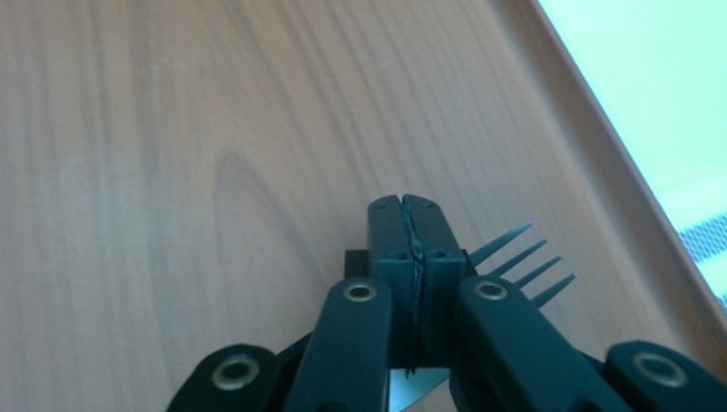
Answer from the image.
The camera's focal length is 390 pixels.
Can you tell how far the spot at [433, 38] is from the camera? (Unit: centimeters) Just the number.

14.8

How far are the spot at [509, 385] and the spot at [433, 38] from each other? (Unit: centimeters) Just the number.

13.0

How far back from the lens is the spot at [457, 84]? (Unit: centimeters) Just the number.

14.2

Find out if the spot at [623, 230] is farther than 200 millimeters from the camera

nope

